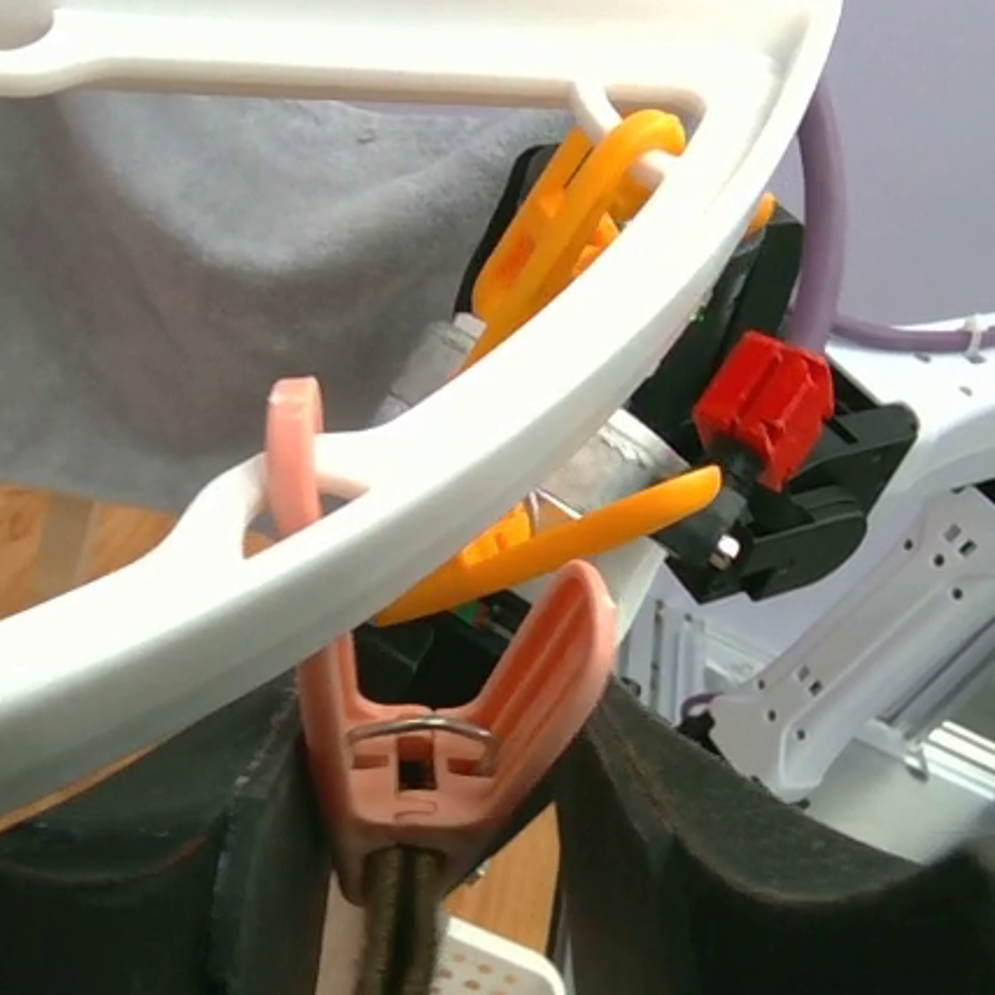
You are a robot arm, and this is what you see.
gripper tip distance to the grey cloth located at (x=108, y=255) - 29.3 centimetres
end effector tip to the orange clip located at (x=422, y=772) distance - 3.5 centimetres
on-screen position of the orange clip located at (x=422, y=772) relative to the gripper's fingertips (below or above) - below
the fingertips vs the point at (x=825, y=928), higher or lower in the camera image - higher
